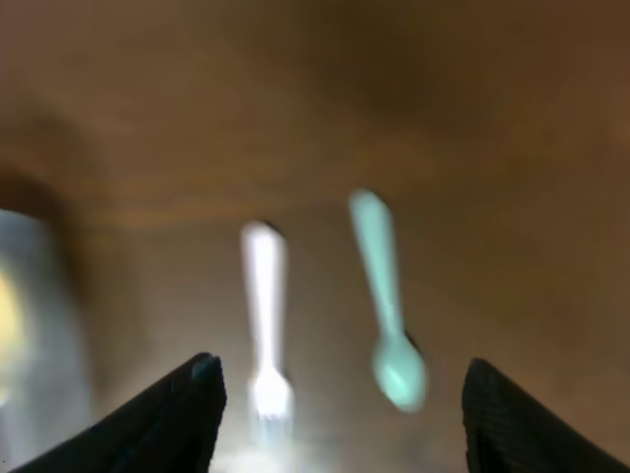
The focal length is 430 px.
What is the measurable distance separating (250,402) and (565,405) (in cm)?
24.2

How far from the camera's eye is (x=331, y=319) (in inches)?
12.56

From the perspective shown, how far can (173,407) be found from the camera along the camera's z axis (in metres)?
0.077

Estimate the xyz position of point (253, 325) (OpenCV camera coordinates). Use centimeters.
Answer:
(-4.5, 6.6, 31.8)

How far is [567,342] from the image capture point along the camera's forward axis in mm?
319

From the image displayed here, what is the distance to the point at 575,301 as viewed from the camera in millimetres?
320

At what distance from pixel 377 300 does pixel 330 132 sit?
0.131m

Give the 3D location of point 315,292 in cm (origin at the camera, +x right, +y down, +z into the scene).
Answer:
(0.1, 4.2, 31.9)

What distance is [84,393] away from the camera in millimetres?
315

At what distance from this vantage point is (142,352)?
318mm

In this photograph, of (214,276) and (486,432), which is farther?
(214,276)

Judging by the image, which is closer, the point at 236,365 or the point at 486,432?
the point at 486,432

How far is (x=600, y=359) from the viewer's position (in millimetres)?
319

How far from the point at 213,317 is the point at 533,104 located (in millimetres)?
295

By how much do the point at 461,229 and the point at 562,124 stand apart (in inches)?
4.59

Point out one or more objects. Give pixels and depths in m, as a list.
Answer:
- fork (265, 315): 0.318 m

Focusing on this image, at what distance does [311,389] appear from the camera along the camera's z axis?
1.044 ft
